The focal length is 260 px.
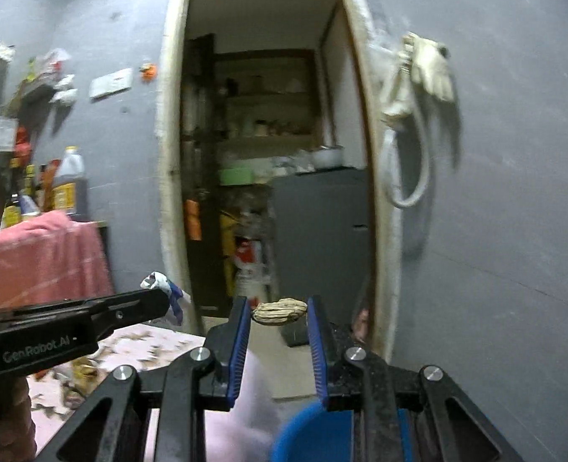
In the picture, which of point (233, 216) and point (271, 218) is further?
point (233, 216)

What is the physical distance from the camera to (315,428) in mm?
341

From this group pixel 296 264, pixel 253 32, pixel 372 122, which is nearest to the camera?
pixel 372 122

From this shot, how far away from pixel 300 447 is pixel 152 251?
69.7cm

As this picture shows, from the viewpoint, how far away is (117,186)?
2.346ft

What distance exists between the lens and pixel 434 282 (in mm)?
727

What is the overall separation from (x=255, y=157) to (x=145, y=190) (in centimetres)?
143.3

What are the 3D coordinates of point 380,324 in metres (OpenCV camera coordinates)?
(0.365, 0.348, 0.874)

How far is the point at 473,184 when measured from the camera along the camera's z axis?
0.53m

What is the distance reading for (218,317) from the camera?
1.64m

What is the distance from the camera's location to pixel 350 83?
1.34 m

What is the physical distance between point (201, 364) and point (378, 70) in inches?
35.50

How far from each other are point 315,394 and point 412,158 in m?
0.95

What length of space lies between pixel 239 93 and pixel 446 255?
6.405 ft

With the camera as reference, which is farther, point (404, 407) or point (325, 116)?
point (325, 116)

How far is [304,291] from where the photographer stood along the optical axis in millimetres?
1194

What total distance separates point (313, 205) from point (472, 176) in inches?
28.41

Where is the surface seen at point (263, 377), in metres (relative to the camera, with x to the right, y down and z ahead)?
(-0.035, 0.252, 0.394)

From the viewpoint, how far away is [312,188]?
114.8cm

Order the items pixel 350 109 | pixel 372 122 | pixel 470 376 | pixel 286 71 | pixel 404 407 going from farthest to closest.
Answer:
pixel 286 71
pixel 350 109
pixel 372 122
pixel 470 376
pixel 404 407

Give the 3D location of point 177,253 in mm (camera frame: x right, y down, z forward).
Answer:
(-341, 71, 778)

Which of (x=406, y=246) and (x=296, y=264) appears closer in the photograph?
(x=406, y=246)

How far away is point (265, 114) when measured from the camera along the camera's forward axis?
1984 millimetres
